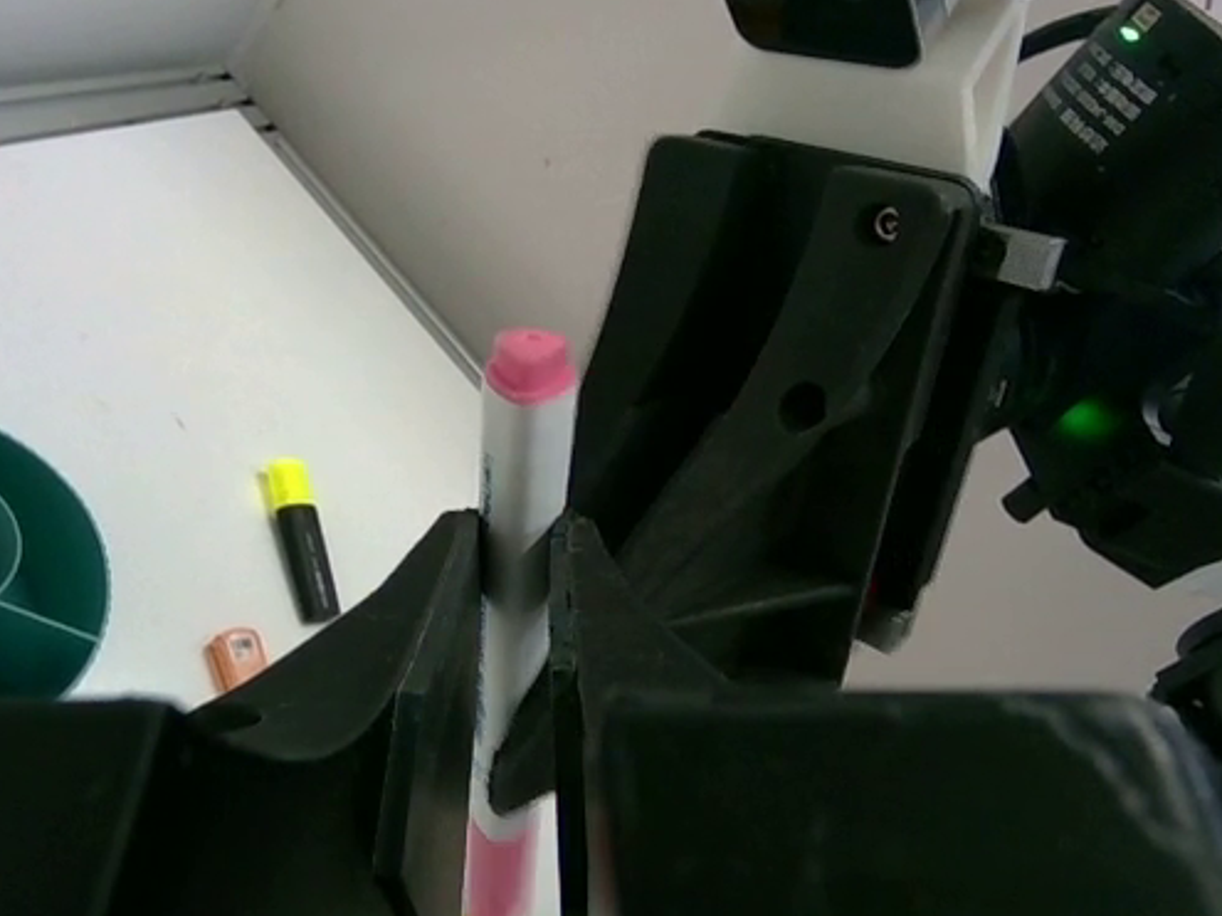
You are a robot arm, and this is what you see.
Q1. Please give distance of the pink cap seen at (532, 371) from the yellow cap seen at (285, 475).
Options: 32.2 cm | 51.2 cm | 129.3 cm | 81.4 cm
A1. 51.2 cm

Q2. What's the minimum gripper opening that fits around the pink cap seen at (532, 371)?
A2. 1.1 cm

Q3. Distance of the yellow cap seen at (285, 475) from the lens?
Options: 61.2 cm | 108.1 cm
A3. 61.2 cm

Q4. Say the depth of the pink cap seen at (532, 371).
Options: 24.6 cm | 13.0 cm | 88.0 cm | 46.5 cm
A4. 13.0 cm

